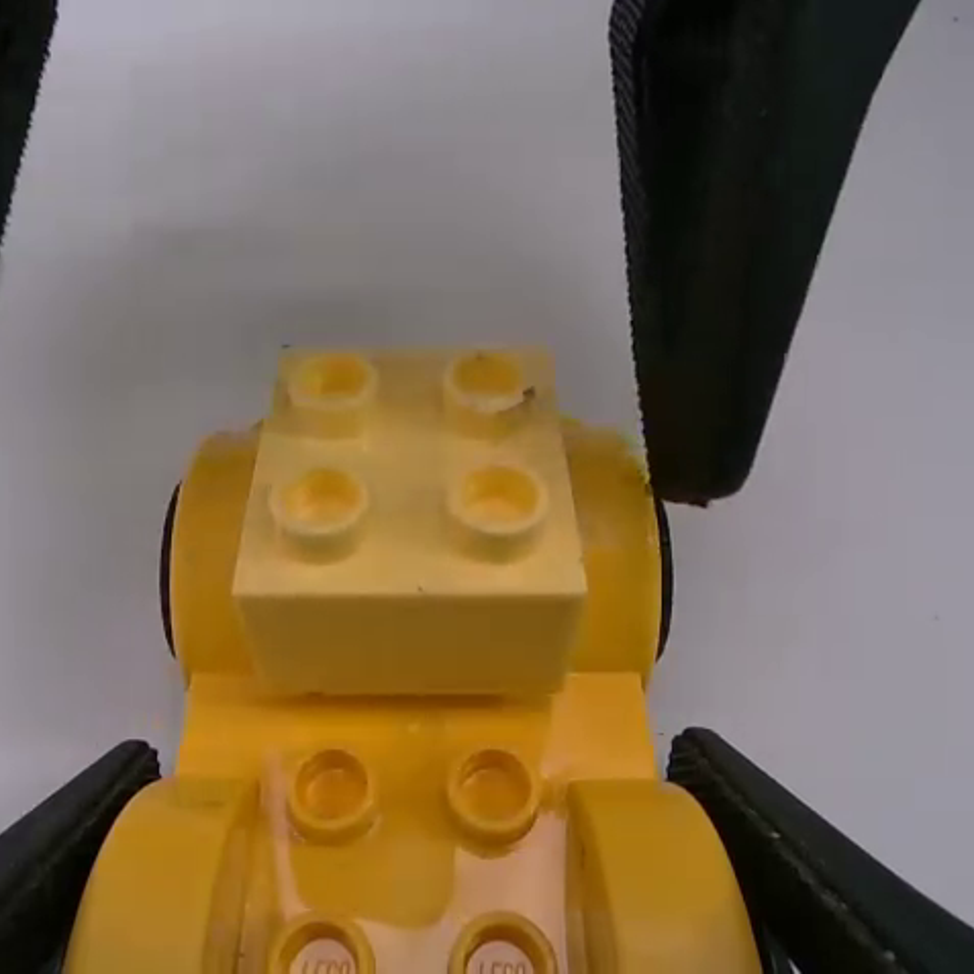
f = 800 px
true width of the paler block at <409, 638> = 3.3 cm
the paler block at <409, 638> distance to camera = 7.8 cm
